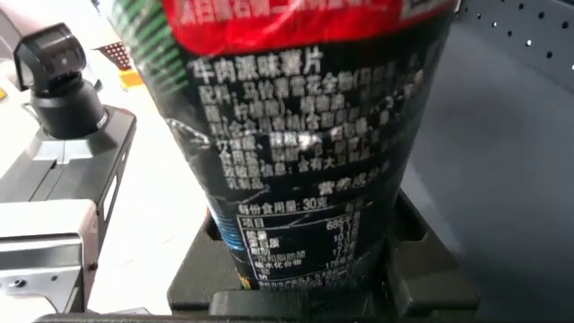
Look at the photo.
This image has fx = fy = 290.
The spot at pixel (484, 257) vs the spot at pixel (438, 199), which is nearer the lens? The spot at pixel (484, 257) is nearer the lens.
Where along the depth axis is the spot at pixel (480, 257), counting from the camera? It's roughly 17.8 cm from the lens.
Judging from the image, how far is the spot at pixel (438, 199) from the spot at pixel (480, 257)? My estimate is 4.6 cm.
Where along the depth axis is the spot at pixel (481, 244), counting from the camera? I'd estimate 18.3 cm.
Which of these is closer to the viewer: the spot at pixel (87, 106) or the spot at pixel (482, 173)? That's the spot at pixel (482, 173).
How far from the camera would you say the spot at pixel (526, 198) is? The spot at pixel (526, 198) sits about 20.1 cm away.
